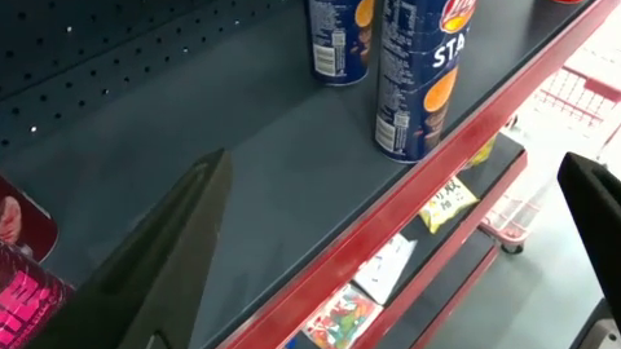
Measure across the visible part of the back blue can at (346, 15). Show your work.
Physical size ≈ 6.9 cm
Edges: (307, 15), (374, 15)
Size in the image = 374 - 307 = 67 px
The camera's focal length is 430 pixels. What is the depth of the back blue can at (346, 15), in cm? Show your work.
Distance from the camera = focal length × physical size / size in the image = 430 × 6.9 / 67 = 44.3 cm
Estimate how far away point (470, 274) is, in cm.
127.9
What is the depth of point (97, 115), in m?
0.443
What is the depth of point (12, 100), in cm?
38.8
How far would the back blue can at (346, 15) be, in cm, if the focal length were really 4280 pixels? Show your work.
Distance from the camera = focal length × physical size / size in the image = 4280 × 6.9 / 67 = 440.8 cm
